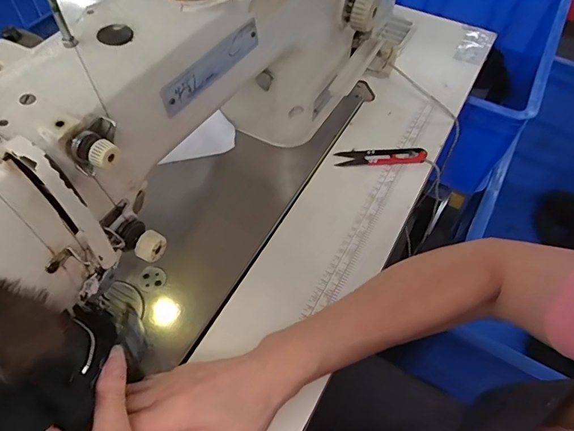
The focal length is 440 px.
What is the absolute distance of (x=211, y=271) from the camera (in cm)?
50.9

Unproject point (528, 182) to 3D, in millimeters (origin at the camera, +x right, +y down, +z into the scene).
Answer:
(723, -99, 1325)

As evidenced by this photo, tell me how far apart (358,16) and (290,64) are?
8.9cm

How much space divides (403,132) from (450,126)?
5.9 centimetres

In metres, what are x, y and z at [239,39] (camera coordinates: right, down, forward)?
(-0.035, -0.130, 0.328)

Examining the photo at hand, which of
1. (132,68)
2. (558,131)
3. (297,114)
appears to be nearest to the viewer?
(132,68)

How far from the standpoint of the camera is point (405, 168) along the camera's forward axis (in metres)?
0.503

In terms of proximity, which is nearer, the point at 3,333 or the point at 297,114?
the point at 3,333

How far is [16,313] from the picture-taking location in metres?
0.243

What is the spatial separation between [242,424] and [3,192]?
20.7 centimetres

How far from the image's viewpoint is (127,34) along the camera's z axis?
278 mm

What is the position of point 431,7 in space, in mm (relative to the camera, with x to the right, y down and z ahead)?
(344, -495, 1054)

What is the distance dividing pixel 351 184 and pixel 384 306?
0.177 meters

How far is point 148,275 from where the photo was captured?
423 millimetres

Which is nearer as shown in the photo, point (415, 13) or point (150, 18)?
point (150, 18)

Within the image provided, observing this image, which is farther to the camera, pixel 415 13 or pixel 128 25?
pixel 415 13

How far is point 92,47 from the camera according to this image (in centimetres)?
26.6

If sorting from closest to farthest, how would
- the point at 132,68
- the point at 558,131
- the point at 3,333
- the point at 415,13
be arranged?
the point at 3,333
the point at 132,68
the point at 415,13
the point at 558,131

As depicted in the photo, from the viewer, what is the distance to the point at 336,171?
50.3 centimetres

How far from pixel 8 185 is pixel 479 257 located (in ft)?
1.150

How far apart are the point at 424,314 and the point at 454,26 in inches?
20.46

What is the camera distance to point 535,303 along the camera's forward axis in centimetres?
34.0

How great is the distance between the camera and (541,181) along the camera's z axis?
1313 millimetres
